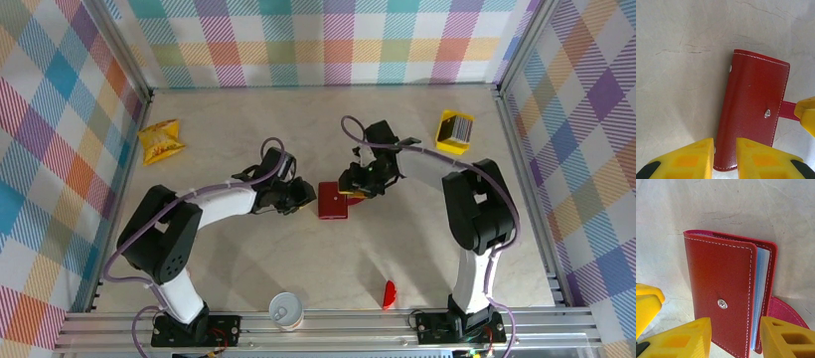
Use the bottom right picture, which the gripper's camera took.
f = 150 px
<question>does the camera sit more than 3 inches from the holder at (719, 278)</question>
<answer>Yep</answer>
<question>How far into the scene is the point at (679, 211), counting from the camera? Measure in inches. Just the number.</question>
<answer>6.0</answer>
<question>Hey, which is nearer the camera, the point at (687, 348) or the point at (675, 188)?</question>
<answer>point at (687, 348)</answer>
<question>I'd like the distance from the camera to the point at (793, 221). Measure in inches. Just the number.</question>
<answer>3.5</answer>
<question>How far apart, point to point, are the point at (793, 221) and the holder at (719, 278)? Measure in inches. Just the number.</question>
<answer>2.5</answer>
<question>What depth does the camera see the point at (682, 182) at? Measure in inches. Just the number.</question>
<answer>5.3</answer>
